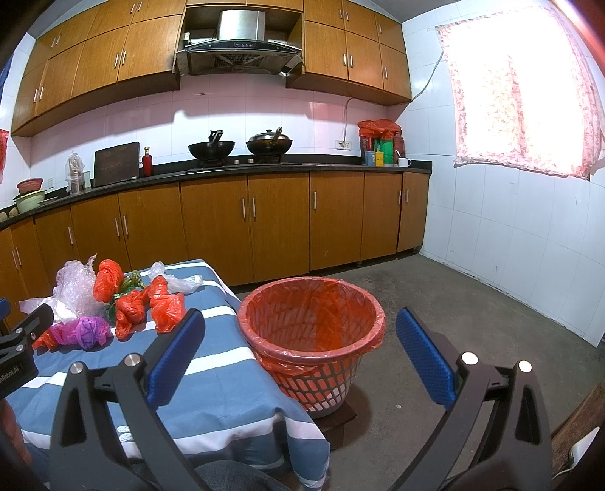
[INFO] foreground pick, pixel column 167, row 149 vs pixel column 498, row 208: Pixel column 498, row 208.
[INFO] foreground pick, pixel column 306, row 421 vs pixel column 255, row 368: Pixel column 306, row 421.
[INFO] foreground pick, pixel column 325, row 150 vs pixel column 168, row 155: Pixel column 168, row 155.
